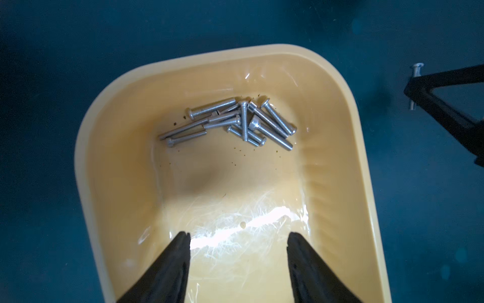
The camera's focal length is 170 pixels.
<question>Give me the range from the camera to the screws. Answer in a sentence.</question>
<answer>The camera is separated from the screws by 14.9 centimetres.</answer>
<question>Give me the range from the camera to the storage box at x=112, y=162. Answer in a sentence.</question>
<answer>The camera is separated from the storage box by 10.2 centimetres.</answer>
<question>Looking through the wrist camera, do I go up or down to face the screws head-on? Answer in a sentence.</question>
<answer>To line up on the screws, the camera view shows the gripper should go up.</answer>
<question>How far do I need to slide sideways to line up with the storage box? Answer in a sentence.</question>
<answer>Compared with the fingertips, the storage box sits off to the side by 7.7 centimetres left.</answer>
<question>Wrist camera view: which way, up or down, to aim the gripper at the storage box? Answer in a sentence.</question>
<answer>To face the storage box head-on, the arm should shift in its camera frame up.</answer>
